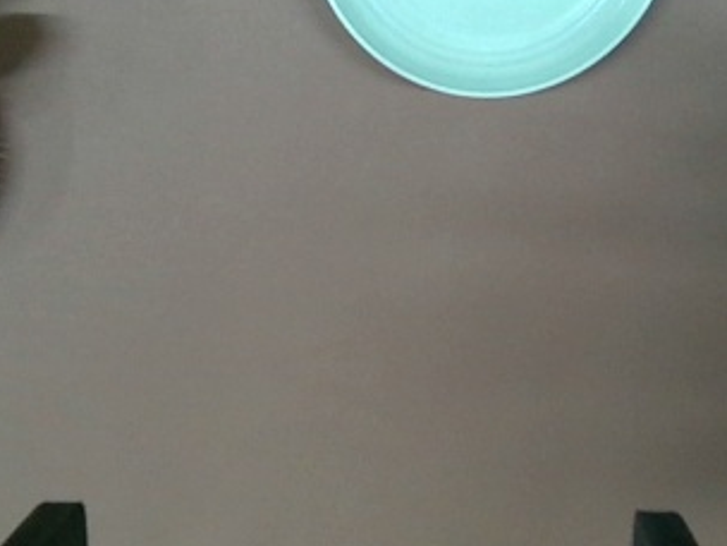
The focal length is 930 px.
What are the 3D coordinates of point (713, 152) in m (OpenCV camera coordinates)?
(0.210, -0.072, 0.541)

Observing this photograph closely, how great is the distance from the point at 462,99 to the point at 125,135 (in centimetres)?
20.5

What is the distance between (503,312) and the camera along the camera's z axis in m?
0.591

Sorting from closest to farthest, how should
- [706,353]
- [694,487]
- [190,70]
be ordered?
[190,70] → [706,353] → [694,487]

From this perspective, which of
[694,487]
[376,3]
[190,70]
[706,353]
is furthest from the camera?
[694,487]

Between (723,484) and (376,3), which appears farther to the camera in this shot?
(723,484)

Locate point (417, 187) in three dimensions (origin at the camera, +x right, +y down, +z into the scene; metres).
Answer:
(0.033, -0.052, 0.564)

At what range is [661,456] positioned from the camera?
2.040ft

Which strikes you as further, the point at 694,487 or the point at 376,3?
the point at 694,487

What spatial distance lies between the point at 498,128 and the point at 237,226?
0.566ft

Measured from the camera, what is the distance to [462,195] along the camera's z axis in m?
0.564

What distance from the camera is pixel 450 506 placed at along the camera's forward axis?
2.132 feet

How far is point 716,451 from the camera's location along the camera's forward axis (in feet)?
2.025

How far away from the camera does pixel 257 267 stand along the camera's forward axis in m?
0.593

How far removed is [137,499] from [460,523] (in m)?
0.226

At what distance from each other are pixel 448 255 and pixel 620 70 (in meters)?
0.153

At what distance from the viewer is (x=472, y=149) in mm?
552

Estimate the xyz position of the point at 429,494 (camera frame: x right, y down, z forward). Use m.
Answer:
(0.046, 0.151, 0.647)

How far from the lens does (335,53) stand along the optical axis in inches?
21.17

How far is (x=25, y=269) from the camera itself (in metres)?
0.607

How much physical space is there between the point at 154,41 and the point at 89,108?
5.9cm

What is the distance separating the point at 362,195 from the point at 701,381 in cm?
25.3

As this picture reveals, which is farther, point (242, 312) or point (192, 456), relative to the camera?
point (192, 456)
